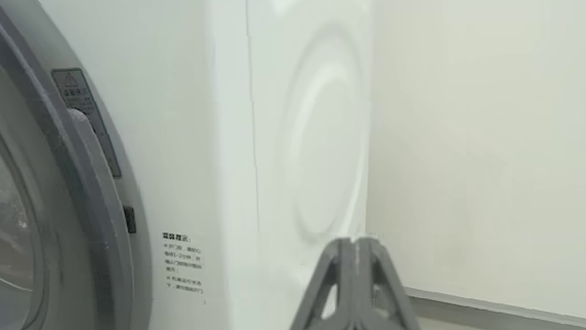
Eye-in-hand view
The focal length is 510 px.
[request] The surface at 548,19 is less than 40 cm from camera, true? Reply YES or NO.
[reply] NO.
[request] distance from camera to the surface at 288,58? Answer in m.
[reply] Looks like 0.392 m.
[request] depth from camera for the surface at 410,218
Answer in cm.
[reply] Depth: 88.6 cm.
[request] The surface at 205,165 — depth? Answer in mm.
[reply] About 314 mm from the camera.
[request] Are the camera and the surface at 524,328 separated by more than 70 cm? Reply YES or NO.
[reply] YES.
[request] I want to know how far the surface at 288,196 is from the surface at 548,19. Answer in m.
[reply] ~0.533 m
